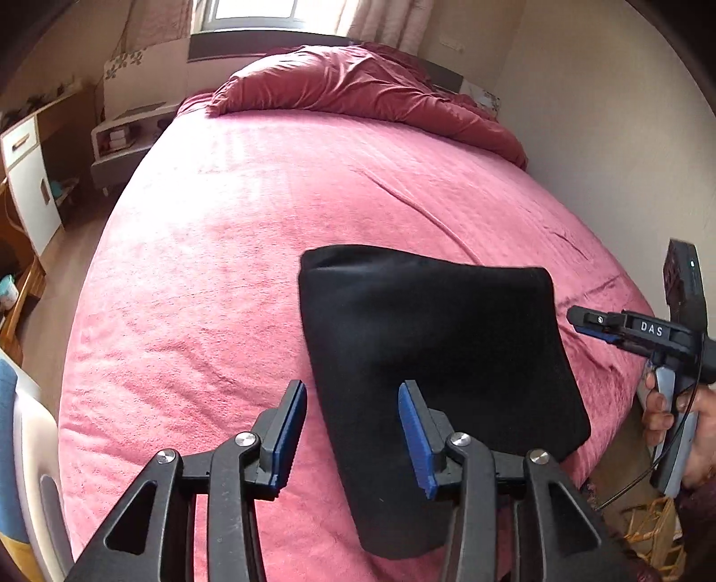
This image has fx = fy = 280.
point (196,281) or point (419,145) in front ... point (196,281)
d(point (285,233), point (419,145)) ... 67.2cm
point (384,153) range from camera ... 60.3cm
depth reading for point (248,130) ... 55.7cm
